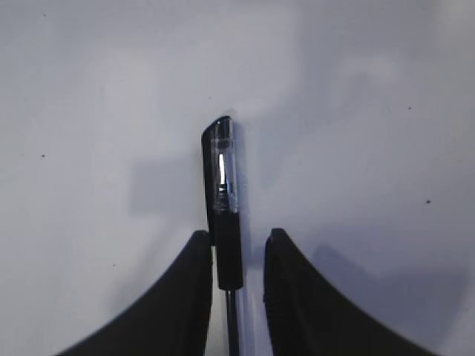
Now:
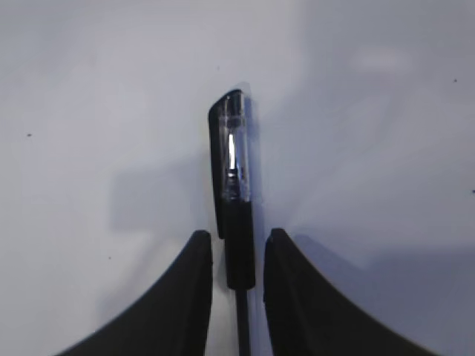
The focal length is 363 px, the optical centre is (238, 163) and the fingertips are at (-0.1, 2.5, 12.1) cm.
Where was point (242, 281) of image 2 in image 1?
[232, 282]
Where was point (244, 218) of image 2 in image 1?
[233, 227]
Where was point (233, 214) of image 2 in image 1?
[223, 224]
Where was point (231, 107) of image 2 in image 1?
[221, 130]
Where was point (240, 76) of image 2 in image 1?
[228, 102]
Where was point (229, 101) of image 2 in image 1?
[219, 126]
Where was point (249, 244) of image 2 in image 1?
[237, 250]
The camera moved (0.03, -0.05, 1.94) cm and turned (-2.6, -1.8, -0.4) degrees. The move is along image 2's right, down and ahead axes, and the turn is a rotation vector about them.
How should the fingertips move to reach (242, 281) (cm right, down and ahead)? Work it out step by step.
Same point in image 1: (232, 282)
Lens distortion: small
Corrected for the turn = (232, 282) rotated by (2.6, 1.8, 0.4) degrees = (243, 264)
Shift in y = 264 - 281 = -17 px
Pixels from centre = 264 - 163 = 101 px
Depth = (focal length · move down - pixels from centre · move ahead) / shift = (363 · (-0.05) - 101 · 1.94) / (-17) = (-18.15 - 195.94) / (-17) = -214.09 / (-17) = 12.6 cm
Right of the camera = (x - centre x) · depth / focal length = (242 - 238) · 12.6 / 363 = 0.1 cm
Down from the camera = (y - centre y) · depth / focal length = (281 - 163) · 12.6 / 363 = 4.1 cm
From the fingertips = (right, down, depth) - fingertips = (0.1, 4.1, 12.6) - (-0.1, 2.5, 12.1) = (0.2, 1.6, 0.5) cm
Would closing now pinch that exact spot? maybe
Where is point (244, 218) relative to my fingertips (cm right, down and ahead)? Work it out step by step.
Same point in image 1: (233, 227)
Lens distortion: small
Corrected for the turn = (233, 227) rotated by (2.6, 1.8, 0.4) degrees = (244, 210)
Shift in y = 210 - 218 = -8 px, too small to triangulate
Depth by eye ≈ 12.6 cm
Right of the camera = (x - centre x) · depth / focal length = (244 - 238) · 12.6 / 363 = 0.2 cm
Down from the camera = (y - centre y) · depth / focal length = (218 - 163) · 12.6 / 363 = 1.9 cm
From the fingertips = (right, down, depth) - fingertips = (0.2, 1.9, 12.6) - (-0.1, 2.5, 12.1) = (0.3, -0.6, 0.5) cm
Would closing now pinch that exact spot? maybe
